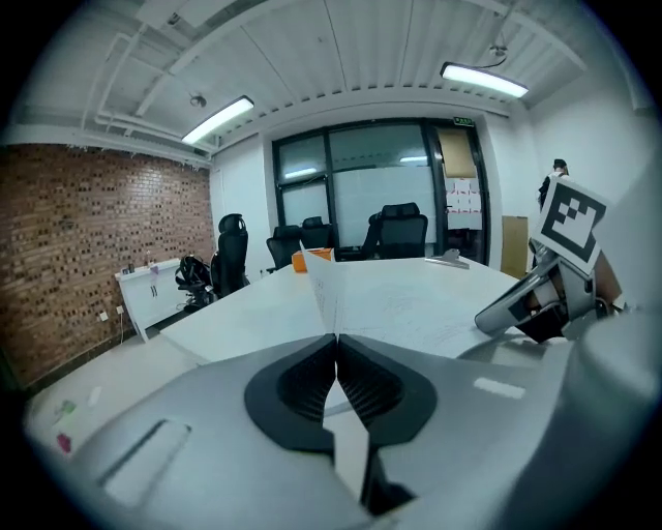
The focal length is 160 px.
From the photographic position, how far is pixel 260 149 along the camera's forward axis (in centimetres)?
201.0

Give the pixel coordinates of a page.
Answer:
(320, 290)

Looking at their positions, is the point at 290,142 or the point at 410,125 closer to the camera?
the point at 410,125

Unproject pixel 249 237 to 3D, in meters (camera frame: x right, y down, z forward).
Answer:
(-1.353, -0.367, 2.343)

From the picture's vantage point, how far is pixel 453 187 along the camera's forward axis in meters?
1.870

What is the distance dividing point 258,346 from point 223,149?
343.1 cm

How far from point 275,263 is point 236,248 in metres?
0.537

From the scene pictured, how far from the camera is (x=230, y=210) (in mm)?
2331

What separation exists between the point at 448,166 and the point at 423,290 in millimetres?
2611

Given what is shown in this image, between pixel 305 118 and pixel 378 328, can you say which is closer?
pixel 378 328

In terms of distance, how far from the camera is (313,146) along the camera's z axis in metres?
2.175

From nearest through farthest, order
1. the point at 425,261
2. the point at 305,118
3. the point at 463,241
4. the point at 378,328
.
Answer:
the point at 378,328 → the point at 425,261 → the point at 305,118 → the point at 463,241

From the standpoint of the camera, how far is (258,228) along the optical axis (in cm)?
227.6

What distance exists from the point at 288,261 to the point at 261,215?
3.497ft

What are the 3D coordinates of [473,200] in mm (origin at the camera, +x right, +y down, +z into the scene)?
(2158, -923, 1833)

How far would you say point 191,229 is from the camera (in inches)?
81.27

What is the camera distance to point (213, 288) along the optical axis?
1.041m

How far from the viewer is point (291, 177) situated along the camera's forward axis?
234.7 centimetres
